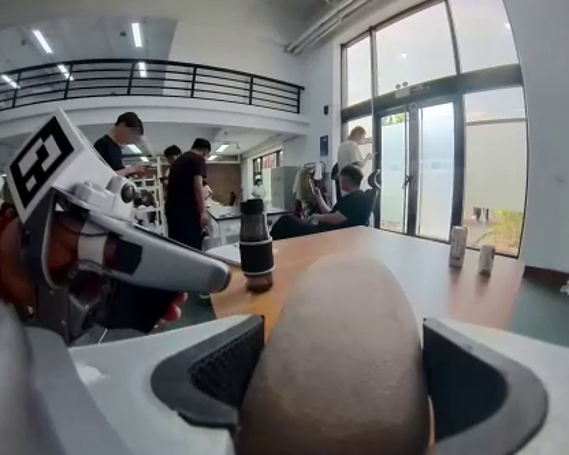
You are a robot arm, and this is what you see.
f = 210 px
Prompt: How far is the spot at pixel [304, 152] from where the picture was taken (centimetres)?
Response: That's 487.5 centimetres.

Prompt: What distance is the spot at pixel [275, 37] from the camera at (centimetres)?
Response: I'd say 400.2 centimetres.

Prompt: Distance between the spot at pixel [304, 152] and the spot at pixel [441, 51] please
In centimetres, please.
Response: Around 358.4 centimetres, point to point.

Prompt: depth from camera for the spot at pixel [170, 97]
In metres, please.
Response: 3.414 metres, roughly.

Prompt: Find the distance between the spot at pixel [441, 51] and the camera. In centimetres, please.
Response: About 190.4 centimetres from the camera.

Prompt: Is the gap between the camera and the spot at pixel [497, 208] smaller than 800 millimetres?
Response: no

